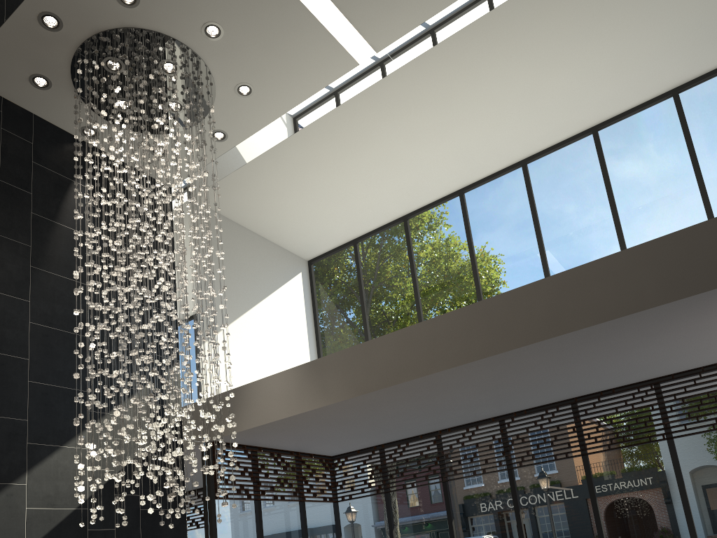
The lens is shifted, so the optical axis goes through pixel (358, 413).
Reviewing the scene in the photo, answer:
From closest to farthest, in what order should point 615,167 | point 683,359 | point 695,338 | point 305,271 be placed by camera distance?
point 695,338 < point 683,359 < point 615,167 < point 305,271

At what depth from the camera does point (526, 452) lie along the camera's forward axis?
707 cm

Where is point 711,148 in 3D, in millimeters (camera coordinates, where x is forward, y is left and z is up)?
(6387, -3729, 2805)

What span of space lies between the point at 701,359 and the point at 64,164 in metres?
6.61

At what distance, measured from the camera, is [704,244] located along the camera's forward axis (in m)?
4.18

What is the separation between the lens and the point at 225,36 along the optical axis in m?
5.37

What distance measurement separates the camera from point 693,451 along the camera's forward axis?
6.10m

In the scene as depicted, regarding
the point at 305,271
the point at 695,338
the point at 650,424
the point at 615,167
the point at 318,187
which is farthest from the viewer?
the point at 305,271

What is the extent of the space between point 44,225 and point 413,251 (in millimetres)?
4589

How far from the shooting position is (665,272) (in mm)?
4305

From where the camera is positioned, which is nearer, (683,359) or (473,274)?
(683,359)

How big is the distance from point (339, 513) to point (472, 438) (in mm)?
2248

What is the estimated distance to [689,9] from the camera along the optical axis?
5.66 meters

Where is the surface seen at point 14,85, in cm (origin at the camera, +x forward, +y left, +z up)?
(563, 321, 306)

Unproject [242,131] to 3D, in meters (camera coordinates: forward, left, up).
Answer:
(6.54, 1.26, 3.06)

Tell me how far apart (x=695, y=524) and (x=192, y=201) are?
18.6 feet

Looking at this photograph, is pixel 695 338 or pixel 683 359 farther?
pixel 683 359

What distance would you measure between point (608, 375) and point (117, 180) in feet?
16.3

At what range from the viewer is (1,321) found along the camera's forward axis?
5.22 metres

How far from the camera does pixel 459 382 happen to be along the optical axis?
5.62m

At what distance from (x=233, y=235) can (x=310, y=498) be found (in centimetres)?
368

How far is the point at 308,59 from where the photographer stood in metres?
5.72
